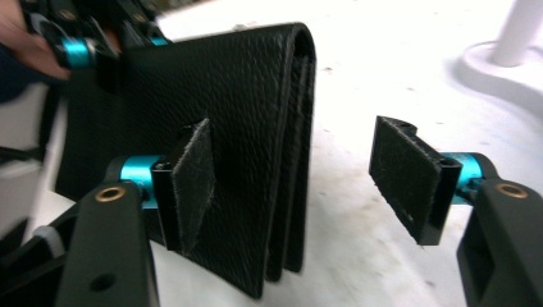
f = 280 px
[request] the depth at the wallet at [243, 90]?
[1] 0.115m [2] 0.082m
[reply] [1]
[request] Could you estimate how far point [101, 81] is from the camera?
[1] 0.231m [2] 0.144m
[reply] [2]
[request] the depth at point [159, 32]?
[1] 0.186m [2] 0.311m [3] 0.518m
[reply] [1]
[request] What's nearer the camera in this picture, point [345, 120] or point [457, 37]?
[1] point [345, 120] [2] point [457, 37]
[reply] [1]
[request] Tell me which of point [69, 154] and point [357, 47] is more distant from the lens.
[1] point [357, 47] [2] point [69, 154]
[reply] [1]
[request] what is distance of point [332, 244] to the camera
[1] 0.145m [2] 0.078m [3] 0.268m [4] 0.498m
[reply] [1]
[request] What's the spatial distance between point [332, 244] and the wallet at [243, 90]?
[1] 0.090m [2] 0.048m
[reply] [1]
